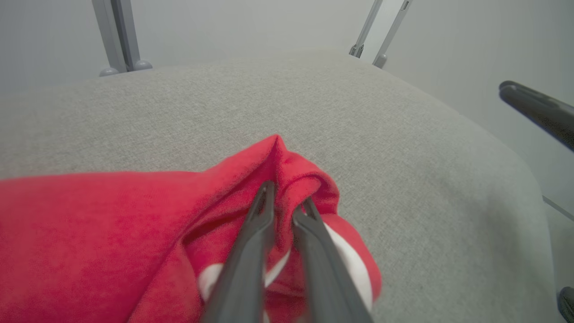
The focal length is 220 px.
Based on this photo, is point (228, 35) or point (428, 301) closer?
point (428, 301)

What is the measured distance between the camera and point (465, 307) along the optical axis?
15.3cm

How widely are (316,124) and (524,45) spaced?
71.1 cm

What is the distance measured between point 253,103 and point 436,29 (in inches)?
30.64

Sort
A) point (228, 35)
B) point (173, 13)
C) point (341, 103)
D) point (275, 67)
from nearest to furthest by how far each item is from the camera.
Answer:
point (341, 103)
point (275, 67)
point (173, 13)
point (228, 35)

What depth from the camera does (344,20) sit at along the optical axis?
0.904 m

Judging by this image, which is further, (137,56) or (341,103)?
(137,56)

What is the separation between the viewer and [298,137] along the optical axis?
0.229 m

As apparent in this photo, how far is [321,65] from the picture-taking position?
1.465ft

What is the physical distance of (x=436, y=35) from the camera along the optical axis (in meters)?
0.692

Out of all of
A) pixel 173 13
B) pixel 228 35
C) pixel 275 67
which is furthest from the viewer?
pixel 228 35

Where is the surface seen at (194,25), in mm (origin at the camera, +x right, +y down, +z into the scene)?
(-223, -354, 526)

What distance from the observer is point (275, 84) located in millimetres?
314

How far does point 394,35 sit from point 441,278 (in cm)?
90.0

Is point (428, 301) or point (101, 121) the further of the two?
point (101, 121)

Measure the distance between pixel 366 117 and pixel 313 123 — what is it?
0.097 m

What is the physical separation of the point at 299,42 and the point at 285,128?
0.717m

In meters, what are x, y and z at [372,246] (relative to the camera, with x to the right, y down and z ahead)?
(0.063, 0.055, 0.159)

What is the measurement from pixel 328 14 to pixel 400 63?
0.328m

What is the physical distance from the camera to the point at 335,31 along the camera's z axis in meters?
0.906

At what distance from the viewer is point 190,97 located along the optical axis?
233 mm

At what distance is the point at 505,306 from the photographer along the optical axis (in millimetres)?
163

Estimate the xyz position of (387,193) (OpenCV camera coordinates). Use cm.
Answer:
(9.5, 2.1, 20.5)
